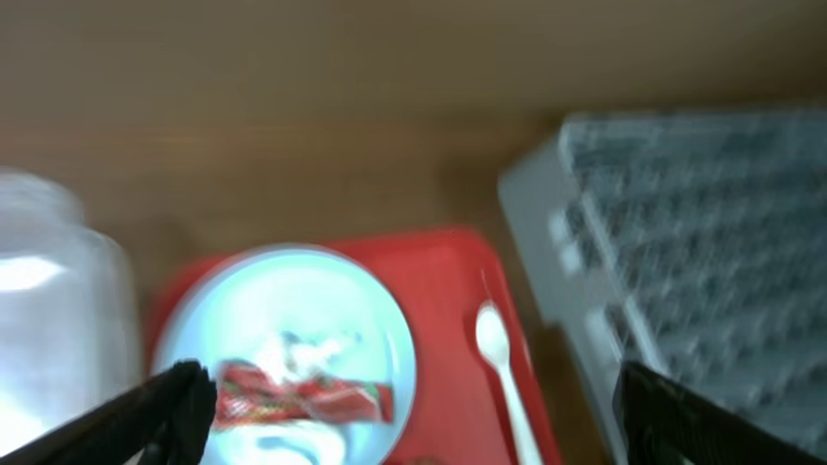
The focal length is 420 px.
[request] Which direction, left or right from the camera's perspective, does the spoon at (492, 336) travel if someone pushes it directly toward the red wrapper at (331, 401)?
[reply] left
[request] Which appears later when sweeping across the photo from left to right, the red wrapper at (331, 401) or the spoon at (492, 336)?
[reply] the spoon
